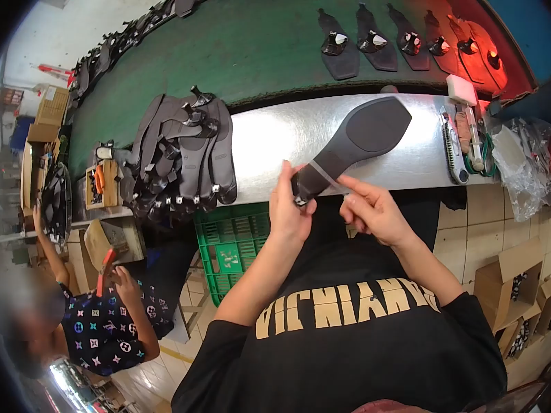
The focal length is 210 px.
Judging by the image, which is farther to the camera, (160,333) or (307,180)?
(160,333)

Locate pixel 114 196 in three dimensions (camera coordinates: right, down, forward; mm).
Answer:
(-538, -34, 552)

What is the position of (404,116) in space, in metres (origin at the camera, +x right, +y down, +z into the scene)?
(0.211, -0.152, 0.280)

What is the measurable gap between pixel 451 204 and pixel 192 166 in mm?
840

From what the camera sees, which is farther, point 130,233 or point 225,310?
point 130,233

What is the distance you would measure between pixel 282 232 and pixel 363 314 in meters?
0.160

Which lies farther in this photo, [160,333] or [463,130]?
[160,333]

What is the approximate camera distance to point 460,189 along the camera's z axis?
0.549 meters

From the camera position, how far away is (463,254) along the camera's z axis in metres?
0.953

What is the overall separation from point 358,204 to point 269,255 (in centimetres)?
15.2

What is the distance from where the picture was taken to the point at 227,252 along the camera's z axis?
2.330ft

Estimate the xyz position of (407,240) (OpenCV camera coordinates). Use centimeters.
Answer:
(19.0, 5.0, 26.1)

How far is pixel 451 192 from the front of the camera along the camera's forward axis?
1.793ft

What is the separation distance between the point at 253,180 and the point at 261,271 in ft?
0.604

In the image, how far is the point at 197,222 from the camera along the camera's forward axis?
2.402 feet

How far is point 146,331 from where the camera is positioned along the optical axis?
0.511 metres

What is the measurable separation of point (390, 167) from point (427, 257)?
178 mm

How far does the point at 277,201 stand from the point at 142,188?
1.290 feet

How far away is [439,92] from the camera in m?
0.314

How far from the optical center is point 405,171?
0.337 metres

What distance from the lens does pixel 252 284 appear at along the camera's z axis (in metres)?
0.325
